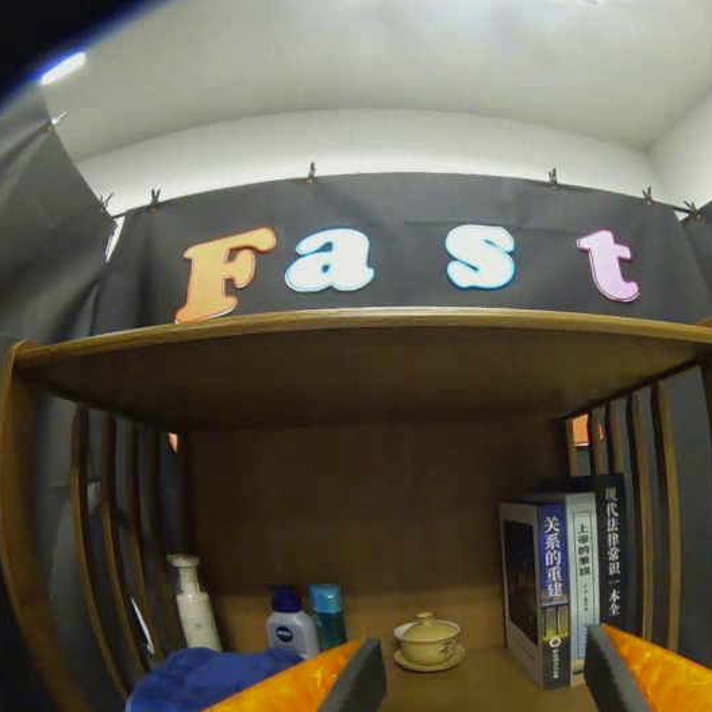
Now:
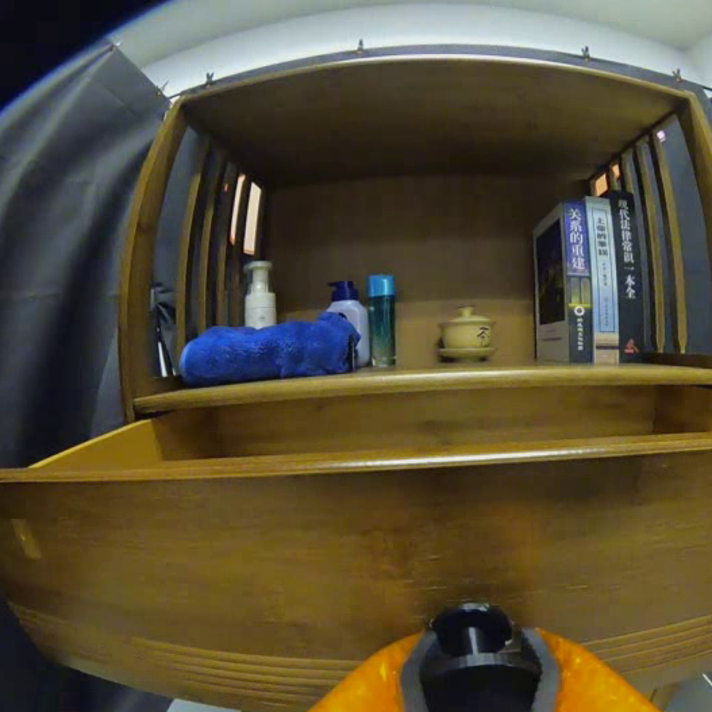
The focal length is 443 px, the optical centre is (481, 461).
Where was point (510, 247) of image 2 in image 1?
[473, 518]
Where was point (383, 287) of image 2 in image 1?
[329, 602]
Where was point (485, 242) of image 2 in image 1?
[443, 514]
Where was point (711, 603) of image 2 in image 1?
out of view
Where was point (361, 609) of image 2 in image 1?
out of view
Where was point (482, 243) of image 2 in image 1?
[440, 516]
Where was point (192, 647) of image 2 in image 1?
out of view
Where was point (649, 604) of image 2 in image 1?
out of view
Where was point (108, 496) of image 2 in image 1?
moved
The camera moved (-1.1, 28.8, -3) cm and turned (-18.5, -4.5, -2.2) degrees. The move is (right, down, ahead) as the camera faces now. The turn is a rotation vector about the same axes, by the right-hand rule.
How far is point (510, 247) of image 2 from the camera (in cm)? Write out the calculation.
Same point in image 1: (473, 518)
Lens distortion: too large to triangulate
Depth by eye ≈ 63.2 cm
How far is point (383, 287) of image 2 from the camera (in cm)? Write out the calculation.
Same point in image 1: (329, 602)
Lens distortion: too large to triangulate
Depth by eye ≈ 54.8 cm
